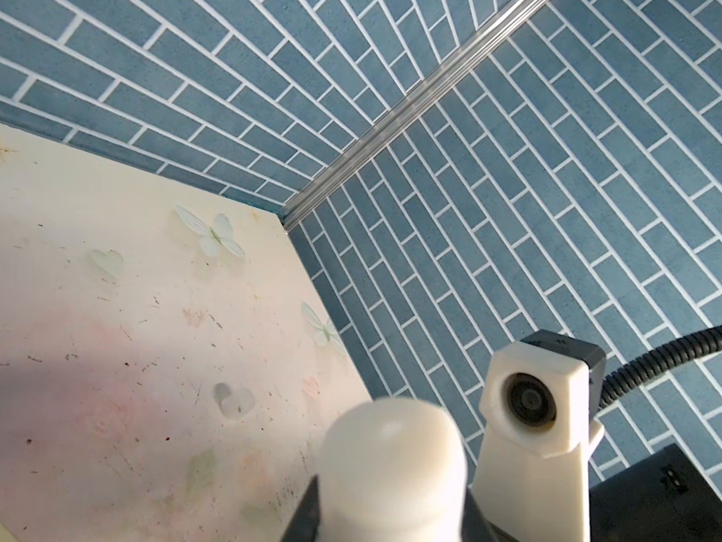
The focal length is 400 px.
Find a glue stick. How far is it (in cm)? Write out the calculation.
Pixel: (393, 462)
Endpoints: (319, 488), (465, 492)
Apparent span = √((465 − 319)² + (492 − 488)²) = 146 px
Actual span ≈ 2.3 cm
Distance = focal length × actual span / apparent span = 400 × 2.3 / 146 = 6.3 cm
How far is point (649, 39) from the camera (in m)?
0.648
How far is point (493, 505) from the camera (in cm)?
16.8
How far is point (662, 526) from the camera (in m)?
0.185
